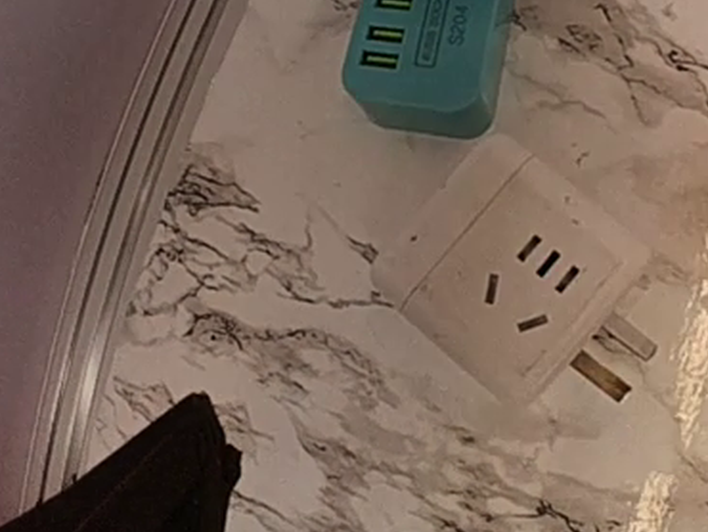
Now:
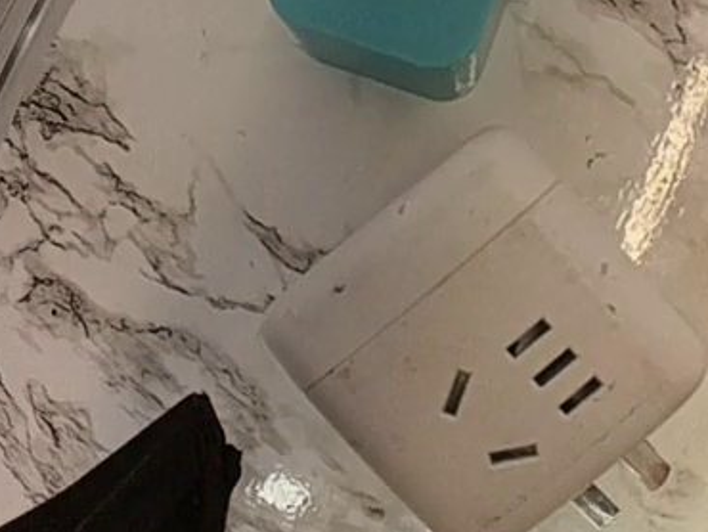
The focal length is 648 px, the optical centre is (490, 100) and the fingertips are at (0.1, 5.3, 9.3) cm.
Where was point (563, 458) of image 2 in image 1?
[564, 322]
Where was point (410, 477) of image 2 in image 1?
[473, 349]
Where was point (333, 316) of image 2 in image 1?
[412, 255]
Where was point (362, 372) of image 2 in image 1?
[434, 285]
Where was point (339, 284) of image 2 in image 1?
[413, 235]
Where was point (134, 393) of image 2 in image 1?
[280, 384]
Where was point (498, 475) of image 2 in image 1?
[525, 338]
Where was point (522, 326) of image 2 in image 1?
[524, 241]
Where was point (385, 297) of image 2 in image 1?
[441, 237]
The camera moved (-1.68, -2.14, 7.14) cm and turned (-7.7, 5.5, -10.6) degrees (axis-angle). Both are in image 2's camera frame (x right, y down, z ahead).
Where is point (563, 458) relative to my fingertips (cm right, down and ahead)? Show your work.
Same point in image 1: (564, 322)
Lens distortion: too large to triangulate
Depth by eye ~ 9.2 cm
Right of the camera ~ 1.2 cm
Down from the camera ~ 5.7 cm
Offset = (right, down, depth) - fingertips = (1.2, 5.7, 9.2) - (0.1, 5.3, 9.3) = (1.1, 0.4, -0.1) cm
Between the fingers? yes
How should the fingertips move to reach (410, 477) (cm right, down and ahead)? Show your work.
Same point in image 1: (473, 349)
Lens distortion: too large to triangulate
Depth by eye ~ 9.1 cm
Right of the camera ~ -1.3 cm
Down from the camera ~ 6.0 cm
Offset = (right, down, depth) - fingertips = (-1.3, 6.0, 9.1) - (0.1, 5.3, 9.3) = (-1.4, 0.7, -0.2) cm
Between the fingers? yes
